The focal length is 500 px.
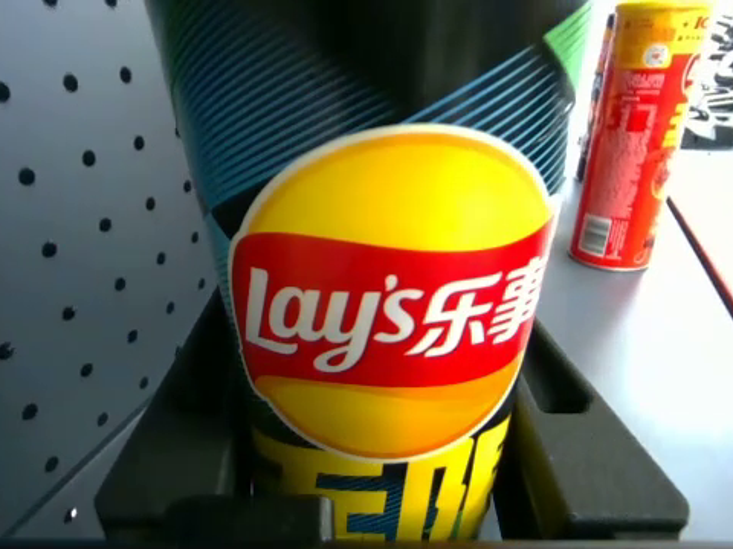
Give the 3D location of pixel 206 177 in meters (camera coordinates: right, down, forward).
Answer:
(-0.020, -0.012, 0.061)

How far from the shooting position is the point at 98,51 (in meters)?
0.176

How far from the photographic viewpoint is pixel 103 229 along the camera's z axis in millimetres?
193

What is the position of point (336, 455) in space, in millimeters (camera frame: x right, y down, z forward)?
(-4, 26, 70)

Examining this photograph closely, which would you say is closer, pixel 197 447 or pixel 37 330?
pixel 197 447

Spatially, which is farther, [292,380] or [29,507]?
[29,507]

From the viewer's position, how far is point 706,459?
0.863ft

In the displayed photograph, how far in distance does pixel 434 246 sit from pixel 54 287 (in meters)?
0.169

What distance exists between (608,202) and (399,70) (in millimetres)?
436

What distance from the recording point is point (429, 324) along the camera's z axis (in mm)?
62

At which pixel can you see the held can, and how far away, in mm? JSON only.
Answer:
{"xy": [391, 321], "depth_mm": 61}

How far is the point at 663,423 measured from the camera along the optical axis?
28.7 cm

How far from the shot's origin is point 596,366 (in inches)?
13.22

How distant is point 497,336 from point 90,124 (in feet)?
0.577

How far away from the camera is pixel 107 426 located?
0.205m

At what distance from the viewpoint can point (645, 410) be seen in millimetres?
296

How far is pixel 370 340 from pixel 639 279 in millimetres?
459

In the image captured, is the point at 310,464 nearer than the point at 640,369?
Yes
